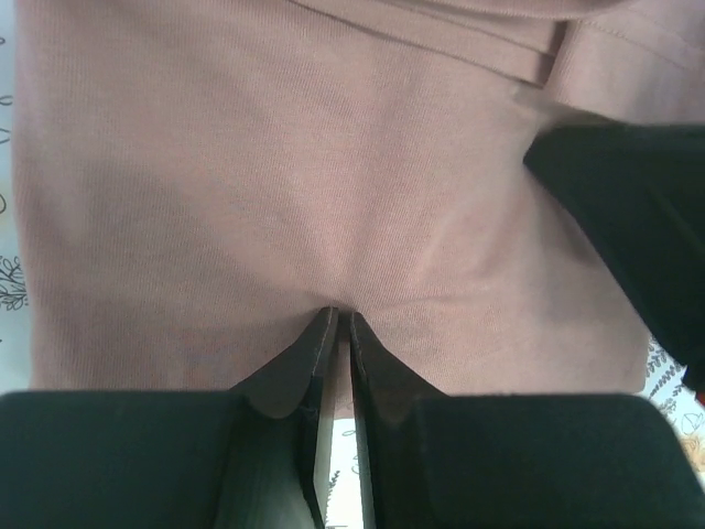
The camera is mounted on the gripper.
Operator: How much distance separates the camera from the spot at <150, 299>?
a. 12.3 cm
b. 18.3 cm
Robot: a.
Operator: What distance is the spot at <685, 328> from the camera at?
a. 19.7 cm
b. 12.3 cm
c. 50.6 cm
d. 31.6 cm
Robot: b.
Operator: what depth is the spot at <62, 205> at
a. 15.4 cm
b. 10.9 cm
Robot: b.
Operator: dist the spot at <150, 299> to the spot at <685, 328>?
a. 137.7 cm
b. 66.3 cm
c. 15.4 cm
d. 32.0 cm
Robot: c.
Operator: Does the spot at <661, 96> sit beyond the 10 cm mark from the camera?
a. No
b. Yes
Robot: b.
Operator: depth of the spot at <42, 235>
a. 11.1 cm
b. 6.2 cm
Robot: a.
